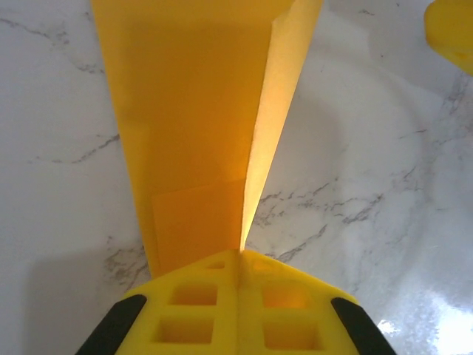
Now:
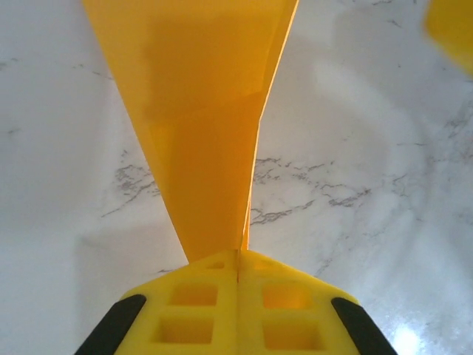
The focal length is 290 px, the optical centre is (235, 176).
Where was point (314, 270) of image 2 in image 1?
hidden
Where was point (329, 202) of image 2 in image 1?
[343, 221]
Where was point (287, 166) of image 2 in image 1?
[289, 197]
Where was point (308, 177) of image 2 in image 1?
[315, 202]
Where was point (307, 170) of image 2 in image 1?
[312, 195]
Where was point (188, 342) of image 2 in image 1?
on the gripper
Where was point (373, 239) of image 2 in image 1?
[398, 246]
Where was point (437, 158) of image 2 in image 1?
[442, 140]
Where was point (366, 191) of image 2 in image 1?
[378, 197]
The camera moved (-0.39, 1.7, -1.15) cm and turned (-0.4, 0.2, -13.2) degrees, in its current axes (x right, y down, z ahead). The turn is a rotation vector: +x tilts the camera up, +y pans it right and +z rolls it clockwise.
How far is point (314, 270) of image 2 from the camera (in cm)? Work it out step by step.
Match in image 1: hidden, so can't triangulate
Estimated depth ~ 13.8 cm
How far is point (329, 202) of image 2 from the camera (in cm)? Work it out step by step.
Match in image 1: (343, 221)
Lens distortion: small
Without the rotation = (343, 221) rotated by (0.4, -0.2, 13.2) degrees = (329, 242)
Parallax in y = 242 - 202 = 40 px
Pixels from centre = 242 - 176 = 66 px
Depth = (focal length * move down - pixels from centre * move ahead) / parallax = (290 * 1.7 - 66 * (-1.15)) / 40 = (493 - (-75.9)) / 40 = 568.9 / 40 = 14.2 cm
